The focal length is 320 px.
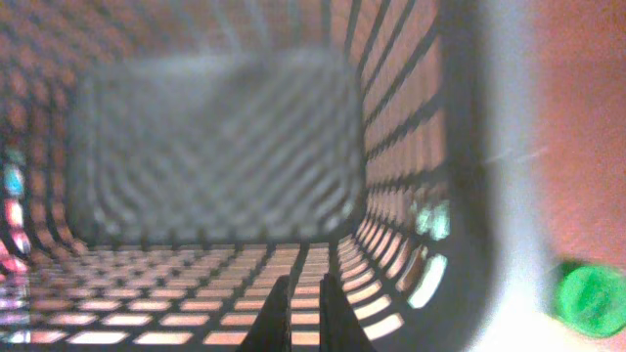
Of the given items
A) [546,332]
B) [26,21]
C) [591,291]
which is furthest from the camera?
[546,332]

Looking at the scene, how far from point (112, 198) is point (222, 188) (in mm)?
141

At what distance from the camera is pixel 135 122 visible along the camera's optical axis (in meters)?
0.40

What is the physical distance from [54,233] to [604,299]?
1.899ft

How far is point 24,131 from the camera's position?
1.175 feet

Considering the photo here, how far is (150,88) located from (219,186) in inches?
6.05

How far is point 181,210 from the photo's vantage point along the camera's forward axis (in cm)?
38.3

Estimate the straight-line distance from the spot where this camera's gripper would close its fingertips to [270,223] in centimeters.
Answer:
28.3

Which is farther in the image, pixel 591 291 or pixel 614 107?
pixel 614 107

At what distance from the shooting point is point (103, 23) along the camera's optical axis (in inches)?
13.40

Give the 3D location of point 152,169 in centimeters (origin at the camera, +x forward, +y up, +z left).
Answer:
(38.9, 0.7, 19.4)

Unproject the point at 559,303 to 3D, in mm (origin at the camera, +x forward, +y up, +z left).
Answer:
(290, -118, -230)

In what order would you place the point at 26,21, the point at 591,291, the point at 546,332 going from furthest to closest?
1. the point at 546,332
2. the point at 26,21
3. the point at 591,291

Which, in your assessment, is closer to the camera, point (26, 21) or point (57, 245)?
point (26, 21)

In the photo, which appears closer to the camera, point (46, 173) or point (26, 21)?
point (26, 21)

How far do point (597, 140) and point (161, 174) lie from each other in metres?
0.53

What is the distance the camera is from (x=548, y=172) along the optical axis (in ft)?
1.23

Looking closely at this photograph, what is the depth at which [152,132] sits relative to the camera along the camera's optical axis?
1.286 ft

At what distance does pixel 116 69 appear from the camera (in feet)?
1.32

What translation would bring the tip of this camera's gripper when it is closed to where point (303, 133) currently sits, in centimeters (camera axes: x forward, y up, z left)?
(28.1, 8.4, 0.7)

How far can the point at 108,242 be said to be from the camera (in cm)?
38.8

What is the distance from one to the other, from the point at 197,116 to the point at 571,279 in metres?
0.43

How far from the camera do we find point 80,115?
1.317 ft

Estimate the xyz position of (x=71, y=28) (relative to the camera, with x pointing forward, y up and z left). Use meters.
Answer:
(0.343, 0.160, 0.260)

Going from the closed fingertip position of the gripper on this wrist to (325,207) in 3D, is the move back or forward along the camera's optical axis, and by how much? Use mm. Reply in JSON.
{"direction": "forward", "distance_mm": 275}

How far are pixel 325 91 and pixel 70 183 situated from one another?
33.8 cm

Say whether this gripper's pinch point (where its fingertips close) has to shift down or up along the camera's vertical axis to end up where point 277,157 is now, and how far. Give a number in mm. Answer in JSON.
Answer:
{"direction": "up", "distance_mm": 55}
